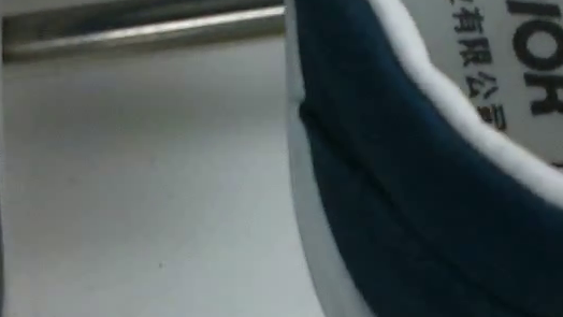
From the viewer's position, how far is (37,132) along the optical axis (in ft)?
0.835

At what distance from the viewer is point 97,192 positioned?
246 millimetres

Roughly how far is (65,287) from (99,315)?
1.1cm

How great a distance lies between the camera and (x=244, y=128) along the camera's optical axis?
247mm

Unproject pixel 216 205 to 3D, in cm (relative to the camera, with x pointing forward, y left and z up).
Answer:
(24.0, 1.6, -1.2)

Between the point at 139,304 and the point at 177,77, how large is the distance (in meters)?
0.060

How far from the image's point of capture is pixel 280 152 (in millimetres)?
243

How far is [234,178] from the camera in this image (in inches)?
9.52

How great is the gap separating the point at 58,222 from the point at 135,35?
0.076 meters

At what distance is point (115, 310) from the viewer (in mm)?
233

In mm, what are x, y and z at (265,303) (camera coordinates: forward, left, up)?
(228, 4, -34)

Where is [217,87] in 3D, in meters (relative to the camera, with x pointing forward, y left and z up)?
(0.252, 0.016, 0.018)

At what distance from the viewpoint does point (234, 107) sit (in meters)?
0.249

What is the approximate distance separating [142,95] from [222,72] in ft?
0.071

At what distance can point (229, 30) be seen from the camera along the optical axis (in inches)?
7.25

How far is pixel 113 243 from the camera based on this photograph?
24.0 centimetres
